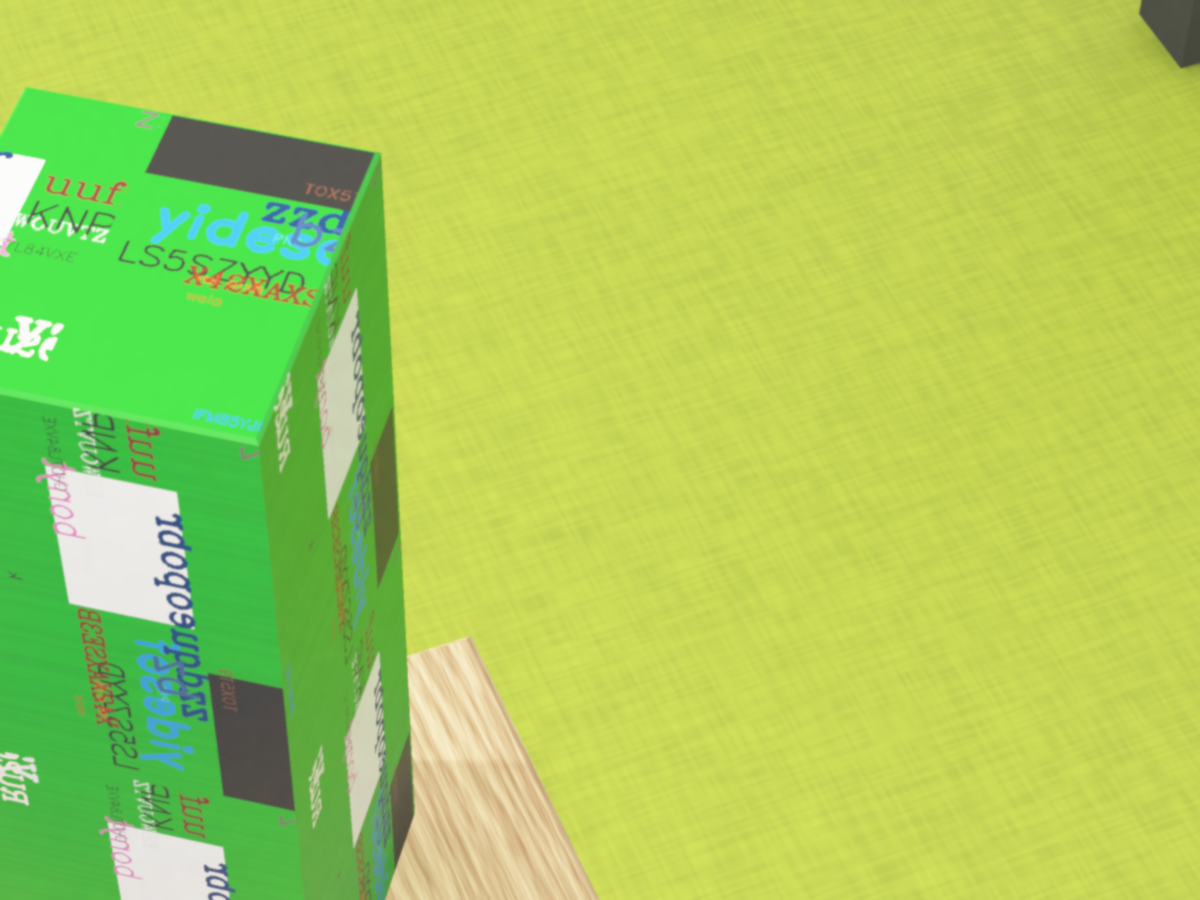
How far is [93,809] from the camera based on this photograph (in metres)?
0.648

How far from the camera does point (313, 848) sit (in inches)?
25.71

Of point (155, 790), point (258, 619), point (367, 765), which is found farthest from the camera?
point (367, 765)

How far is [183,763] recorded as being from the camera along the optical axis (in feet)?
2.059

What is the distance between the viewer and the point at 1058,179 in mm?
2093

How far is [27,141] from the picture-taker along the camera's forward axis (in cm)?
59.5

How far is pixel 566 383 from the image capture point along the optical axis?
1975mm

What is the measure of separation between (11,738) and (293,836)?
57 mm

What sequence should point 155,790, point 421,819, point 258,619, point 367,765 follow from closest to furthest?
point 258,619, point 155,790, point 367,765, point 421,819

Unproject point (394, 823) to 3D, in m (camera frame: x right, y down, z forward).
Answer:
(-0.045, 0.082, 0.731)

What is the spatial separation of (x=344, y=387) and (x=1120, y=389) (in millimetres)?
1421

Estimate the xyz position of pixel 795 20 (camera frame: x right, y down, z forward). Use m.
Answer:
(0.128, -0.282, 2.186)

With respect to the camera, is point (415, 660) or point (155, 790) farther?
point (415, 660)

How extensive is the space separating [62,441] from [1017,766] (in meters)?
1.288

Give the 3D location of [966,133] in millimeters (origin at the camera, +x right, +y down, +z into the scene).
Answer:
(233, -201, 2119)

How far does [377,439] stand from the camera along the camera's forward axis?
63.8cm

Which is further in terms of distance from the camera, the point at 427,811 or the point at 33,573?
the point at 427,811

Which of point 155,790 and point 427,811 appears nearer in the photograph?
point 155,790

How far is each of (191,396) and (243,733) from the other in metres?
0.085

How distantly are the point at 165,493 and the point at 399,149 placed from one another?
5.086ft

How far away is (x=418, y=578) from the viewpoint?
1.878 metres

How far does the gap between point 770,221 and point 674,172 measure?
7.3cm

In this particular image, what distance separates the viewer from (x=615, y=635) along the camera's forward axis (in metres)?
1.853
